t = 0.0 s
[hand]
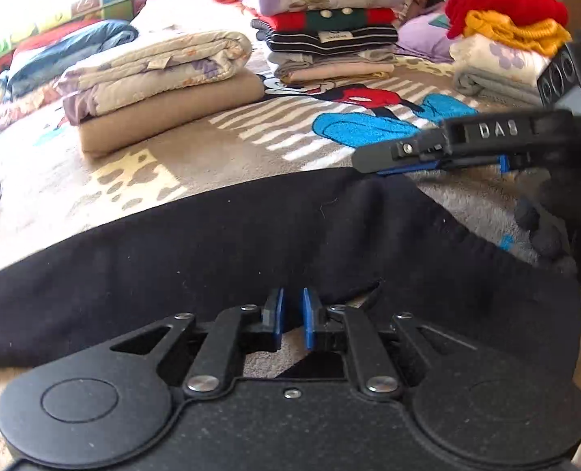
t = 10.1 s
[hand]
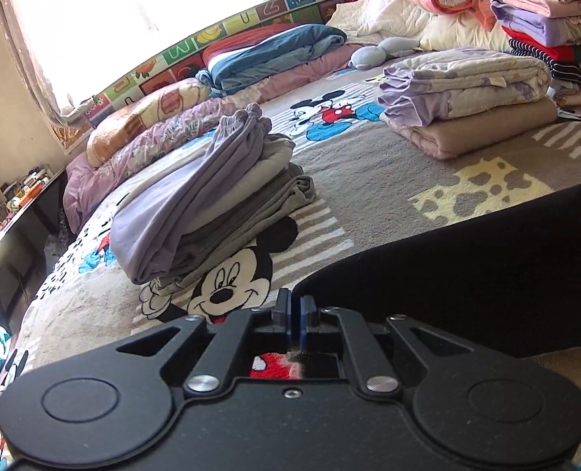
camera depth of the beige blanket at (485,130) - 31.6 cm
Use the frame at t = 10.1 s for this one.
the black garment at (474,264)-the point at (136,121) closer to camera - The black garment at (474,264)
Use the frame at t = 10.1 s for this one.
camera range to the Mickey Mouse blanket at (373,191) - 35.5 cm
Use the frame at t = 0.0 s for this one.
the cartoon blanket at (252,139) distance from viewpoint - 28.9 cm
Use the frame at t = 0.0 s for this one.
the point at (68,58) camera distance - 73.7 cm
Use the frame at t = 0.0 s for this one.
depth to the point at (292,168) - 24.3 cm
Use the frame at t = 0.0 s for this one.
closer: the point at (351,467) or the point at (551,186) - The point at (351,467)
